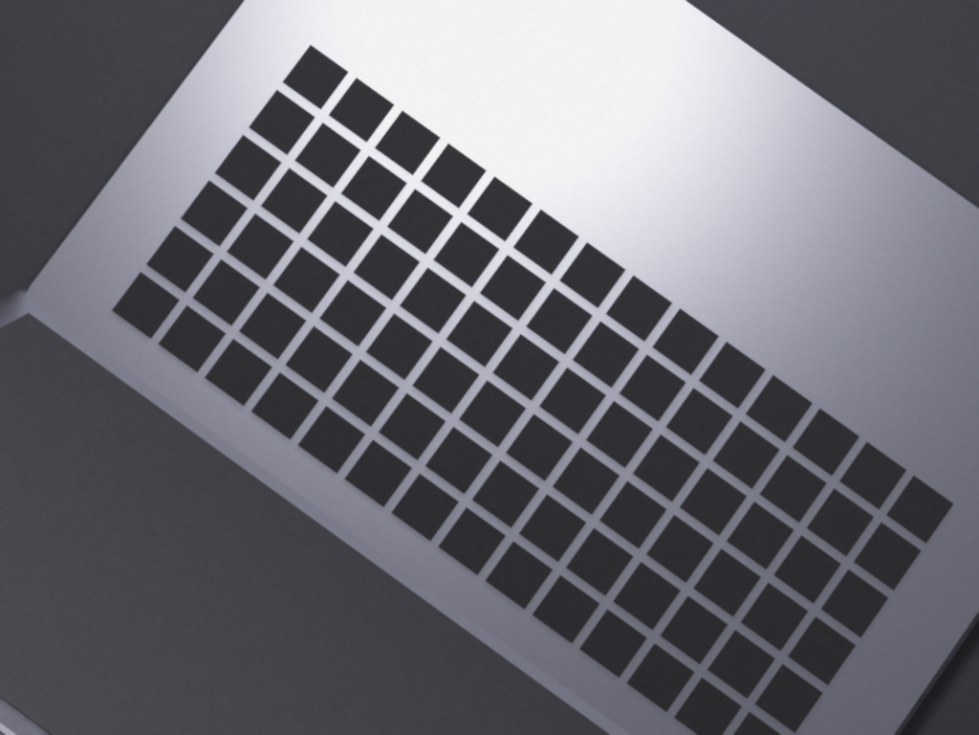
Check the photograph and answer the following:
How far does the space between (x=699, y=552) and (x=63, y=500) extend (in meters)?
0.211

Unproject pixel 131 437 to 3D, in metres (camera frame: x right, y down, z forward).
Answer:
(-0.112, 0.022, 0.650)

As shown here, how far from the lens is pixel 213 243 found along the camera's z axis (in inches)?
27.23

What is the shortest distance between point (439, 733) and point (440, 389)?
12.6 cm

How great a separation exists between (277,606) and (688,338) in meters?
0.169

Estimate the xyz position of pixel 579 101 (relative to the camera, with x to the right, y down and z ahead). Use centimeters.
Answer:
(3.0, -8.9, 69.9)

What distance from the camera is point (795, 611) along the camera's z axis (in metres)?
0.683

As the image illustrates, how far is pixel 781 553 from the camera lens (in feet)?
2.250

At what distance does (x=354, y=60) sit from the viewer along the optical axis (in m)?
0.699

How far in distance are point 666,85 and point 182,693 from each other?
273mm

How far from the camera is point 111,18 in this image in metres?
0.711

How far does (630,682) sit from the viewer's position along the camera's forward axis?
2.230ft

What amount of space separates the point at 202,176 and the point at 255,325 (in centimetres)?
5.3

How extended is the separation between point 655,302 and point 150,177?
17.3 centimetres

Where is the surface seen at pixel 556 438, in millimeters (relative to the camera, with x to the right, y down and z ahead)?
(22, 23, 687)

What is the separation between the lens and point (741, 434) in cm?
68.8

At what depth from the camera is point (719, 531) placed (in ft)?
2.248

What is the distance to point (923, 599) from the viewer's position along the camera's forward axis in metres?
0.685
